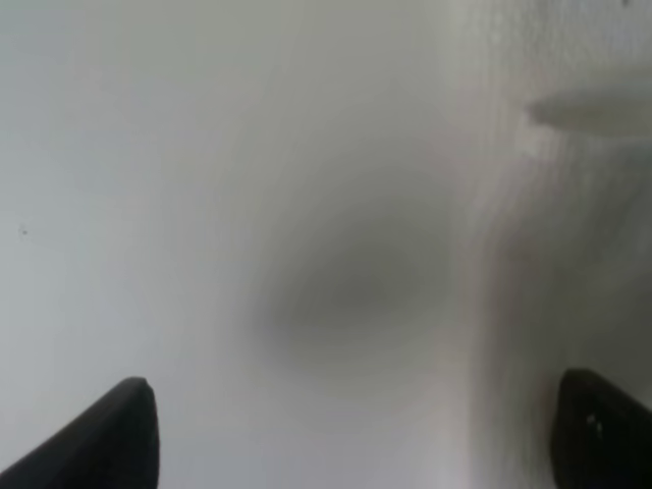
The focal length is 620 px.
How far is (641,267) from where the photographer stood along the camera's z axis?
128 mm

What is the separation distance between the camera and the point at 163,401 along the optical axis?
0.516 ft

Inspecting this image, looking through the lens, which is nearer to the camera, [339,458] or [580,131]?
[580,131]

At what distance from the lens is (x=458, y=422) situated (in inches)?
5.84

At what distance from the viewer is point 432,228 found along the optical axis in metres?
0.145

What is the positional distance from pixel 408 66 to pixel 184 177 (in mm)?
58

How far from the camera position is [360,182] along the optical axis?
0.480ft

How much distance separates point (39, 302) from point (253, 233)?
0.056 metres

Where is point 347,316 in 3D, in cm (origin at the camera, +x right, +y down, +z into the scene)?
(0.6, 1.8, 15.1)

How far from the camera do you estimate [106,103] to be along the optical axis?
145 mm

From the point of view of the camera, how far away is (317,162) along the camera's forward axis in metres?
0.146

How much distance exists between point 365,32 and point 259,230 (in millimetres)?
52

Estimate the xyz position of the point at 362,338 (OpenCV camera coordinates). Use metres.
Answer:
(0.009, 0.024, 0.151)

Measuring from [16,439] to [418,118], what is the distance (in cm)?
12.9

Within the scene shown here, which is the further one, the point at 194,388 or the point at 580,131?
the point at 194,388

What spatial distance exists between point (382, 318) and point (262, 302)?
0.097ft

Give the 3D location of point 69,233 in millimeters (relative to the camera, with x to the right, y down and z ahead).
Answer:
(-61, -2, 150)

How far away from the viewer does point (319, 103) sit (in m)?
0.144

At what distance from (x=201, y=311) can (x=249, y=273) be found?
15 mm

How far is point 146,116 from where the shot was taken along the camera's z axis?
0.476 ft
